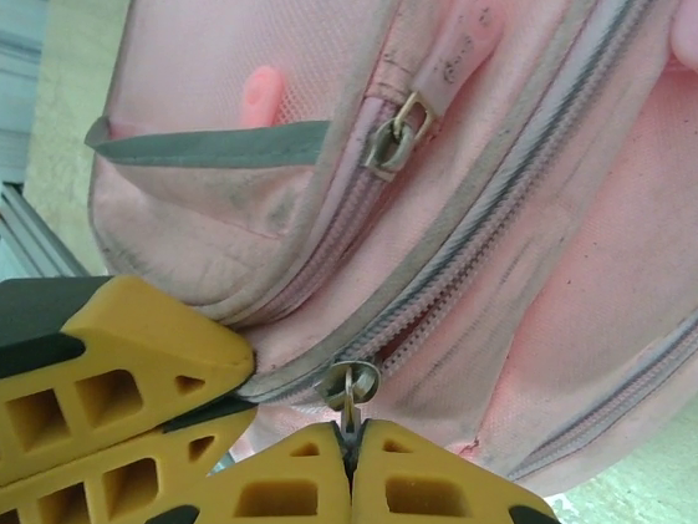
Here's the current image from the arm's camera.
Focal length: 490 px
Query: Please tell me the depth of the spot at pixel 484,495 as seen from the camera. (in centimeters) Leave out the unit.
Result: 6
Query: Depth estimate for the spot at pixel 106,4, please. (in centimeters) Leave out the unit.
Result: 46
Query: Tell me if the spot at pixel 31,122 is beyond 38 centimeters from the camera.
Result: Yep
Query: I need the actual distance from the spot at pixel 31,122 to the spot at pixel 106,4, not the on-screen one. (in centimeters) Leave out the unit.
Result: 25
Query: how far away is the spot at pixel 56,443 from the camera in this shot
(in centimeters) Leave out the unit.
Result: 9
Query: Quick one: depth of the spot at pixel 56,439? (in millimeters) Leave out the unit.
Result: 89
